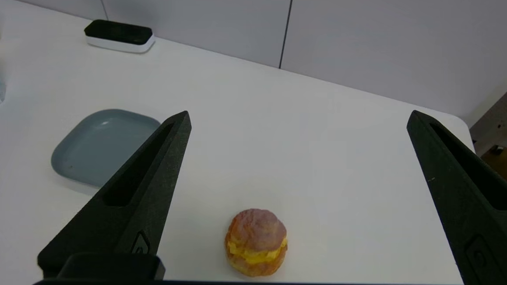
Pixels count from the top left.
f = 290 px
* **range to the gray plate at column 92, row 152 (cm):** 41.8
